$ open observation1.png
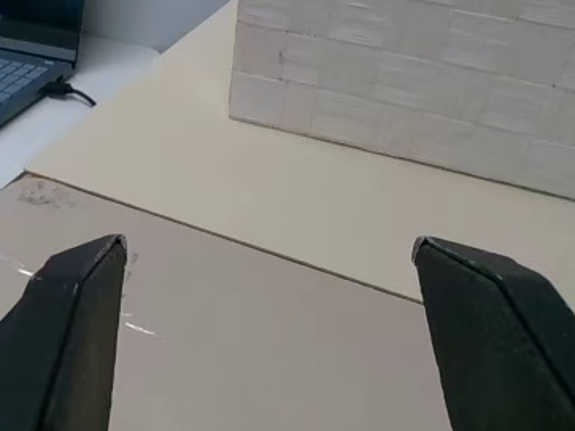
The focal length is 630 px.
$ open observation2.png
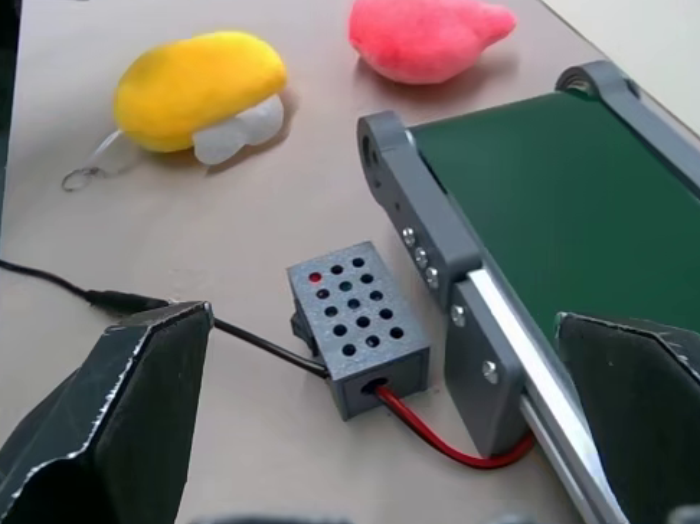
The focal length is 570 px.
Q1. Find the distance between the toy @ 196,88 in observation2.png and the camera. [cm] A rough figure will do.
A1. 32

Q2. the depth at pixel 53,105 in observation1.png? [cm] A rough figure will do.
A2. 60

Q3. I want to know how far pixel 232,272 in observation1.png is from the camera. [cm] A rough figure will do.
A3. 33

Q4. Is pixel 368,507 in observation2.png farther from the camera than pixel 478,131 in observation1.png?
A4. no

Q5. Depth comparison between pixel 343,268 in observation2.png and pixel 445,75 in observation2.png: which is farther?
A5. pixel 445,75 in observation2.png

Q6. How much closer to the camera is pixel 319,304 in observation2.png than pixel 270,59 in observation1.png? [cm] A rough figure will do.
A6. 20

